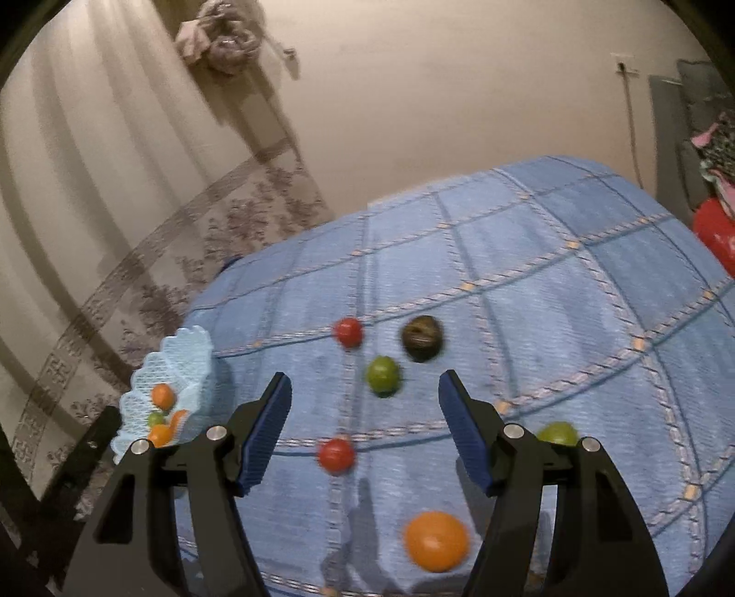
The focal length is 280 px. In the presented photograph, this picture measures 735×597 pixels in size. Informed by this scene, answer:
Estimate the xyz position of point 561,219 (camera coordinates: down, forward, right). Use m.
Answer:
(-0.096, 0.259, 0.226)

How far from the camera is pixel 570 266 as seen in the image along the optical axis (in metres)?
0.217

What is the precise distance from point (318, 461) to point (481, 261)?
9.63 inches

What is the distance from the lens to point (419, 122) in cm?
86.7

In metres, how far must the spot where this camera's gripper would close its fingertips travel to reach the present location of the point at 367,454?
0.097

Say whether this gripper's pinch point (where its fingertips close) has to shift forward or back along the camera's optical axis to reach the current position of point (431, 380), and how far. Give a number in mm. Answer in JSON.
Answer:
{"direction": "forward", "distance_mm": 85}

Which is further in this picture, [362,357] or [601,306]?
[362,357]

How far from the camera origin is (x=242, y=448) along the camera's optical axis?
68mm

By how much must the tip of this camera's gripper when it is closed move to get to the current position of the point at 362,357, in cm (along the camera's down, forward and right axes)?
(1.4, 13.1, -0.3)

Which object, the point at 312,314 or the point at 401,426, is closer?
the point at 401,426

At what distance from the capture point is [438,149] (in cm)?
92.5

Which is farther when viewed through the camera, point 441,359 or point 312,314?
point 312,314

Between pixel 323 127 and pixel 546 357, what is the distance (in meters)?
1.056

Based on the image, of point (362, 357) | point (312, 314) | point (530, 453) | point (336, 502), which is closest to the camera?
point (530, 453)

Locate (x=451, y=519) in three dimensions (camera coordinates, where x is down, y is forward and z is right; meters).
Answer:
(0.121, 0.119, 0.048)

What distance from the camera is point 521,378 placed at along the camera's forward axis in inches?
7.11

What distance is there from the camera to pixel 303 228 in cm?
113.7

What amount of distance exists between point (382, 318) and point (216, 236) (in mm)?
538

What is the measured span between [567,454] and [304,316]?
0.307 metres

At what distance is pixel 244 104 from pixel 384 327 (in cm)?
103.1

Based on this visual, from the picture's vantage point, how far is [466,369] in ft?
0.682

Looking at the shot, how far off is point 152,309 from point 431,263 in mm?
529

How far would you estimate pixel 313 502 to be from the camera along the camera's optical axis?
0.173 meters

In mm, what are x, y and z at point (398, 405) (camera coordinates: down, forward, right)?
(80, 211, 26)

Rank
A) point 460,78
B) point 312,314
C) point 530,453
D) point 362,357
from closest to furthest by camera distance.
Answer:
point 530,453 → point 362,357 → point 312,314 → point 460,78

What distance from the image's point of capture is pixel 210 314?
1.434ft

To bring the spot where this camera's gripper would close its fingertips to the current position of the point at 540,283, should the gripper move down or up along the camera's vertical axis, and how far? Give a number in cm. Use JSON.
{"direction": "up", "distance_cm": 5.5}
